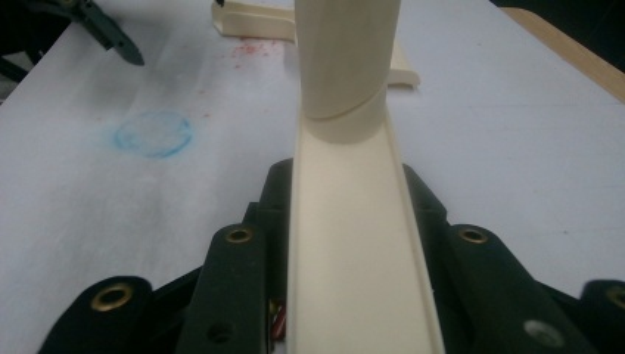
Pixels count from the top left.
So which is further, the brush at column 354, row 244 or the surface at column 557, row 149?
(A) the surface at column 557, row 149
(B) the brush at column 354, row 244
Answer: A
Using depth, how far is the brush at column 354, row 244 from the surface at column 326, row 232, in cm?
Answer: 0.7 centimeters
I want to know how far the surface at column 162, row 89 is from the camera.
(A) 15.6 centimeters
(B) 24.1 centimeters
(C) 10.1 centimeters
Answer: B
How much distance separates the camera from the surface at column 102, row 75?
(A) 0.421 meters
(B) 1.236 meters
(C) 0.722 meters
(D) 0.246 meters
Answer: D
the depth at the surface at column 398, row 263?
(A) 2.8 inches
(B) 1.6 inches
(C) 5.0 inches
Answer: A
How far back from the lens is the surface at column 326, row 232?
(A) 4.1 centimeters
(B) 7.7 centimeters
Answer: B
